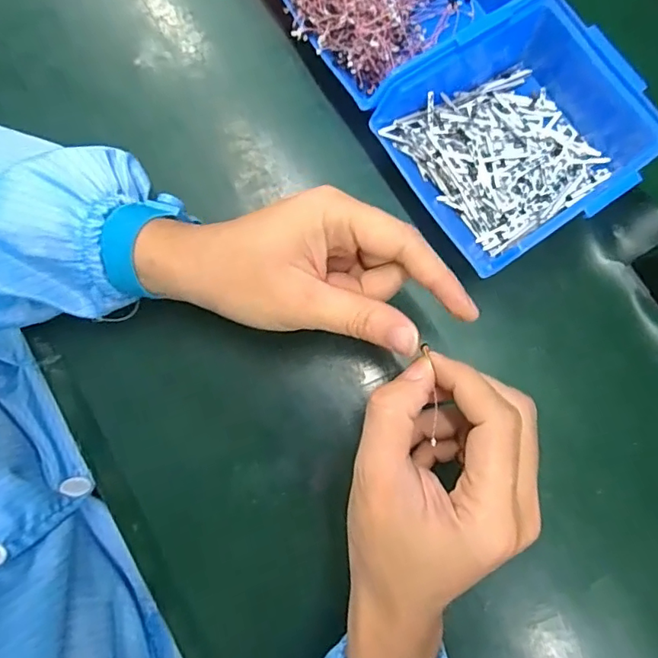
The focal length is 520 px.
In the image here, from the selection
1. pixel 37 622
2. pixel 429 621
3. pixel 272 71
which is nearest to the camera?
pixel 429 621

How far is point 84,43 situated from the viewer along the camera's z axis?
0.369 meters

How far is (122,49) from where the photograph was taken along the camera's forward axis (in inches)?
14.39

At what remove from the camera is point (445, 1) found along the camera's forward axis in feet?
1.145

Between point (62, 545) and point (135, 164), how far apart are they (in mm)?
238

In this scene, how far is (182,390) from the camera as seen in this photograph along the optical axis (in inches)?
13.28

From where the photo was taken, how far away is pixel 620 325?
1.081 ft

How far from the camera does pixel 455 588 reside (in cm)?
22.5

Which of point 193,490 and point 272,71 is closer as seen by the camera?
point 193,490

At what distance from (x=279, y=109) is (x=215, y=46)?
0.065 meters

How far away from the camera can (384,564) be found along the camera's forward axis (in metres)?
0.232

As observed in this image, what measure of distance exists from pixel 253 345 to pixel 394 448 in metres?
0.142

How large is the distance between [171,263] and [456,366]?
0.485 ft

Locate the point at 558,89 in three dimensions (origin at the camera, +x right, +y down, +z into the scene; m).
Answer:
(0.159, -0.165, 0.338)

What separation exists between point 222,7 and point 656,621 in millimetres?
486

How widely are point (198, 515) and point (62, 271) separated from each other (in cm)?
16.0

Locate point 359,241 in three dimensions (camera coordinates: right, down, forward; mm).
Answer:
(15, -42, 244)

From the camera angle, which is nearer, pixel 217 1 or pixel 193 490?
pixel 193 490

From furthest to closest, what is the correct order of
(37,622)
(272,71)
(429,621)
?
(272,71)
(37,622)
(429,621)

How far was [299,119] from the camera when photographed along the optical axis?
35.9 centimetres

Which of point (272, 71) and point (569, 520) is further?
point (272, 71)

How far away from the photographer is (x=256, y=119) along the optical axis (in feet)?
1.188

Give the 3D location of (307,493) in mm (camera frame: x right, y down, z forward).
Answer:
(-11, 97, 322)
